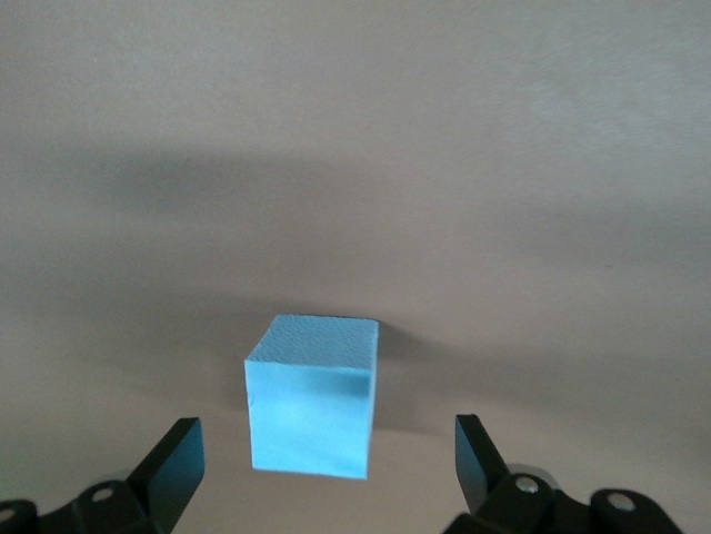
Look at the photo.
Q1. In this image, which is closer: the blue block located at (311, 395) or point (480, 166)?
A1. The blue block located at (311, 395)

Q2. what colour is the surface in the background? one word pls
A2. Grey

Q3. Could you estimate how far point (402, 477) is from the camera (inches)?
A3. ~11.0 inches

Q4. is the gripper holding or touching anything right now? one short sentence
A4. No, the gripper is open and isn't holding anything.

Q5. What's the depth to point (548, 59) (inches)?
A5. ~7.9 inches

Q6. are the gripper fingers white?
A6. No, they're black.

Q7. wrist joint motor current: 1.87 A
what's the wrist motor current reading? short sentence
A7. The wrist joint motor current is 1.87 A.

